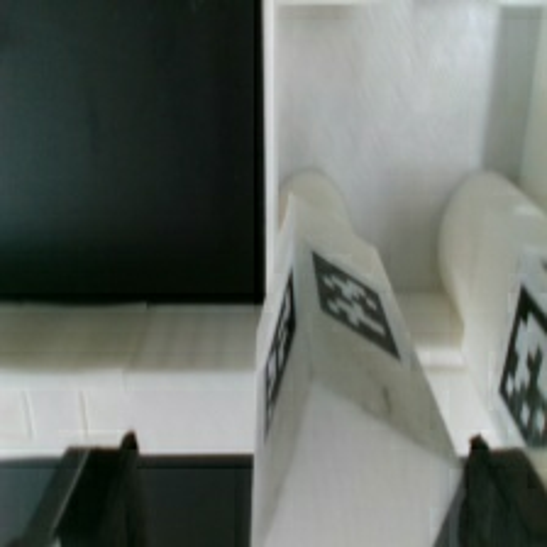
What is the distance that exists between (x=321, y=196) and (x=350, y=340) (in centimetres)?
6.5

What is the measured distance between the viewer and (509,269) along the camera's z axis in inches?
4.64

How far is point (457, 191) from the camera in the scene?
155 mm

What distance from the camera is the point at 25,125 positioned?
14.6 cm

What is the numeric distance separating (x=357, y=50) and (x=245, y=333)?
74 mm

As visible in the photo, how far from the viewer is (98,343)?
0.145m

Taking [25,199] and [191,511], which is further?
[191,511]

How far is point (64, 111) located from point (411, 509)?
141mm

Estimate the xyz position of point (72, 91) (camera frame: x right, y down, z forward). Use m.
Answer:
(-0.076, -0.037, 0.144)

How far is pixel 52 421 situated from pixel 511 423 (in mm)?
150

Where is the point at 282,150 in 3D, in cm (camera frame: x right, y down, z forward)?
(0.2, -2.6, 15.0)

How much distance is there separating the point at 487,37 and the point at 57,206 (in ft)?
0.552

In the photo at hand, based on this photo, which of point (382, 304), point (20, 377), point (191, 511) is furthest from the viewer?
point (191, 511)

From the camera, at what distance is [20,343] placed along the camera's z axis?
0.143 m

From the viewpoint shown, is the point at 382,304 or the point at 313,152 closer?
the point at 382,304

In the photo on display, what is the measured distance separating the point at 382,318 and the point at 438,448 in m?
0.027

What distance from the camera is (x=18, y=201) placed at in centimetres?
15.3

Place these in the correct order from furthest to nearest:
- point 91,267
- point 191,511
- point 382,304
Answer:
1. point 191,511
2. point 91,267
3. point 382,304

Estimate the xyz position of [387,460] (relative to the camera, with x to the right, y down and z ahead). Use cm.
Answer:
(2.0, 2.0, 7.2)

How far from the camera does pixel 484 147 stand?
15.1 centimetres

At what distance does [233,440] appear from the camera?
5.63 inches

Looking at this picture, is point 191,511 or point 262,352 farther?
point 191,511

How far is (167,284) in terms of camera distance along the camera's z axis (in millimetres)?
162
